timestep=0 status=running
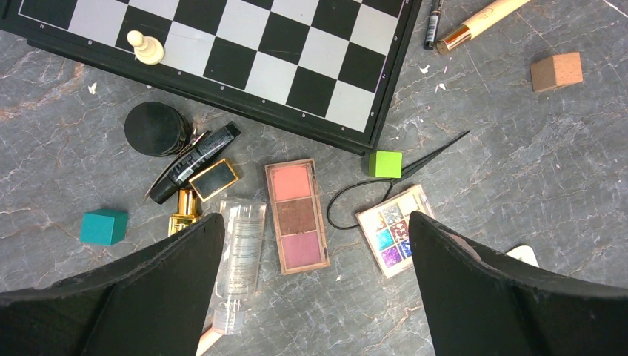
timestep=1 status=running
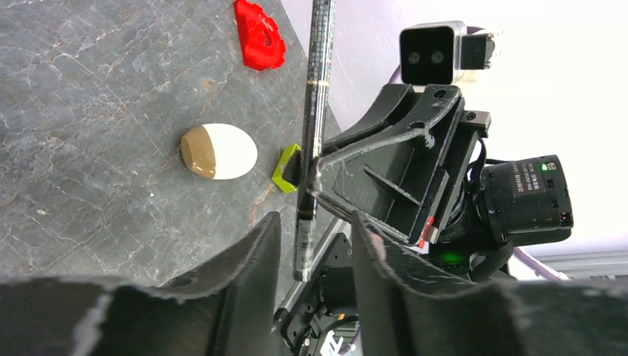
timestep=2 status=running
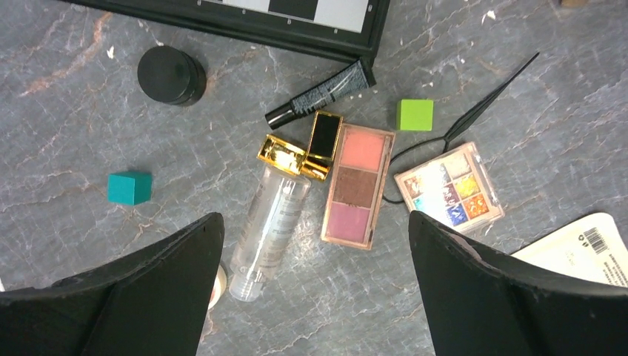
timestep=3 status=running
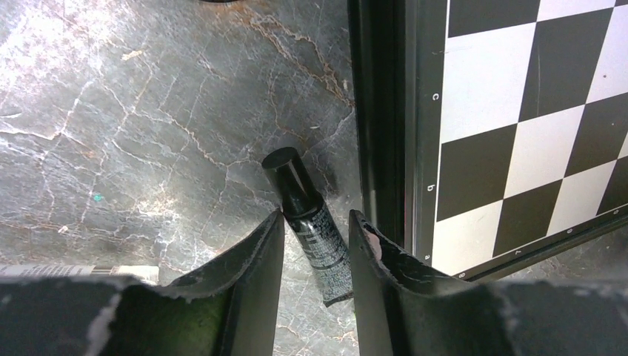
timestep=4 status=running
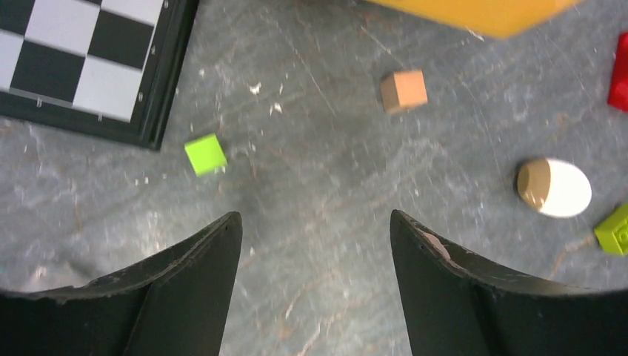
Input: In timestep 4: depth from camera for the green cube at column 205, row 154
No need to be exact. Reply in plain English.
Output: The distance from the camera to the green cube at column 205, row 154 is 25 cm.
